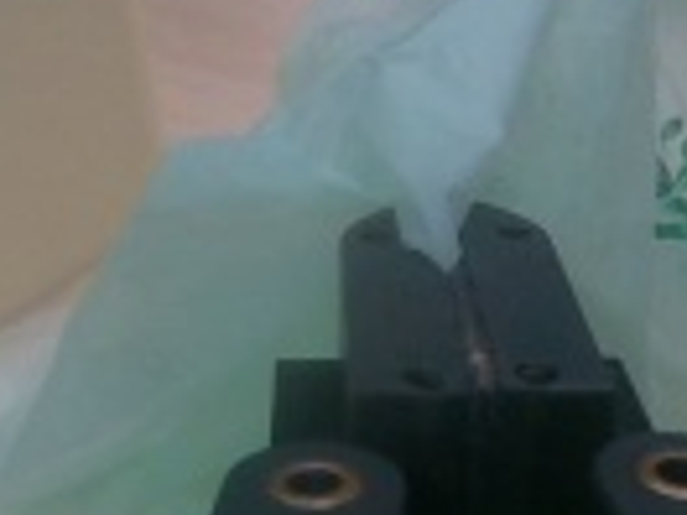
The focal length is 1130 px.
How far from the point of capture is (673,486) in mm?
74

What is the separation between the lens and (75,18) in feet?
1.010

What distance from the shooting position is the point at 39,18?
301mm

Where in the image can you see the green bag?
[481,85]

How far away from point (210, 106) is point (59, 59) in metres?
0.118

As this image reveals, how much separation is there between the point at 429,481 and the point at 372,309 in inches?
0.70

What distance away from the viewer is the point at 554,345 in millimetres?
88

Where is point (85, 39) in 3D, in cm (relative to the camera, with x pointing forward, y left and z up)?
(31.3, 7.2, 6.1)

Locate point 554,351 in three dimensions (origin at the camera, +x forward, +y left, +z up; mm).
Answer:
(86, -16, -7)

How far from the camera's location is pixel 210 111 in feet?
1.391

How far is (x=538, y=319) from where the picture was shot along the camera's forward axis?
92 millimetres

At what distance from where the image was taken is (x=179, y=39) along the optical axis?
0.463 metres

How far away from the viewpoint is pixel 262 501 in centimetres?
7.1
